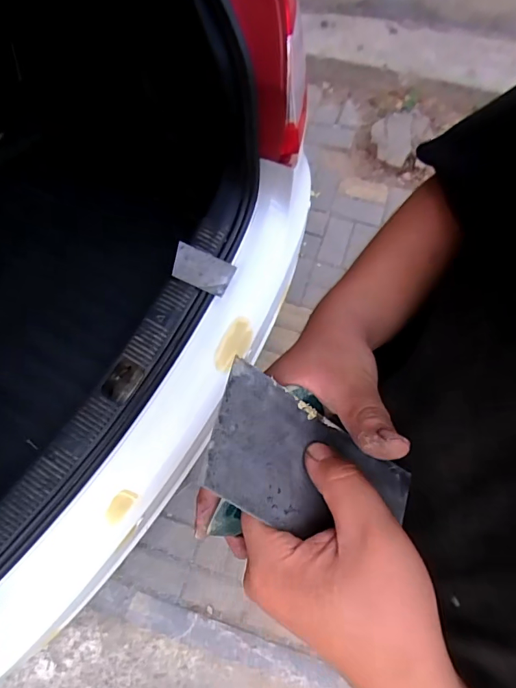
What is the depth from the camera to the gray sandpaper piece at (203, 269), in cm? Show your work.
Opposite edges: (174, 258), (229, 282)
True span across the line of sight ~ 12.3 cm
Span in the image = sqrt((229 - 174)**2 + (282 - 258)**2) = 60 px
Focal length ~ 450 px
Depth = focal length * true span / span in the image = 450 * 12.3 / 60 = 92.2 cm
